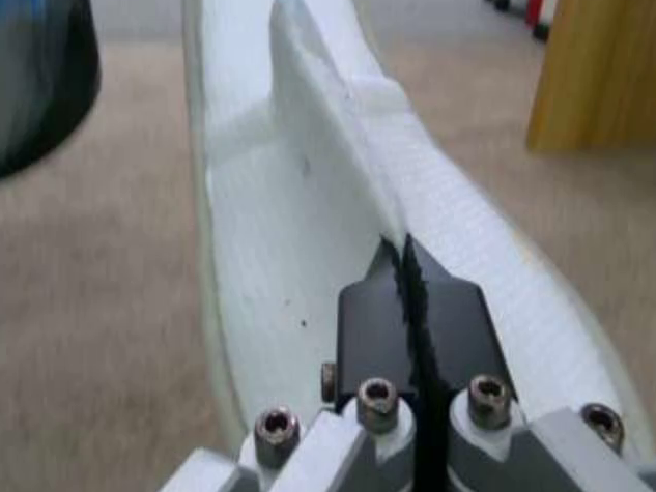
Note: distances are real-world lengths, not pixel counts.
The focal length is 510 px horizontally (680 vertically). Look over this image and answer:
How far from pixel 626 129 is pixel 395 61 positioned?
0.469m

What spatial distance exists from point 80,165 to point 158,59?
34.0cm

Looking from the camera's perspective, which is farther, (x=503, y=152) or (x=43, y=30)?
(x=503, y=152)

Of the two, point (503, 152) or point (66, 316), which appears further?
point (503, 152)

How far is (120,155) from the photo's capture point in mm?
642

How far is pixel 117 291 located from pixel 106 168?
205mm

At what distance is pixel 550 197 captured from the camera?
2.177ft

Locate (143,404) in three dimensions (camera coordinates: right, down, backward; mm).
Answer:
(-130, 85, -362)

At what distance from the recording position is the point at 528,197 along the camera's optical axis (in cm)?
65.7

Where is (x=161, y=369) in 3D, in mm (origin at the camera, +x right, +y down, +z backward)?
(-126, 71, -388)

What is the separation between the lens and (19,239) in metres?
0.503

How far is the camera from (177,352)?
403 mm

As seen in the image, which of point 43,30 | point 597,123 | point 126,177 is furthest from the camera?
point 597,123

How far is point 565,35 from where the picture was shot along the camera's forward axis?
2.449 ft

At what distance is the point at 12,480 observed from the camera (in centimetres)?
31.4

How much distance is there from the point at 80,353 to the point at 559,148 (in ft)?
2.358

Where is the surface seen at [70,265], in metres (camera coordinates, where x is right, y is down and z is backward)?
(-0.238, 0.014, -0.480)

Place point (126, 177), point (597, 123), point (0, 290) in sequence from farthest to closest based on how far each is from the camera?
point (597, 123), point (126, 177), point (0, 290)

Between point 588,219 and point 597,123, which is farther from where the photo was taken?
point 597,123

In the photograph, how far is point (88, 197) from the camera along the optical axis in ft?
1.869

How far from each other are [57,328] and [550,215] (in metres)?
0.546

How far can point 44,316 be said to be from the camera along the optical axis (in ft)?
1.403

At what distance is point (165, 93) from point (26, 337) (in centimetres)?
45.6
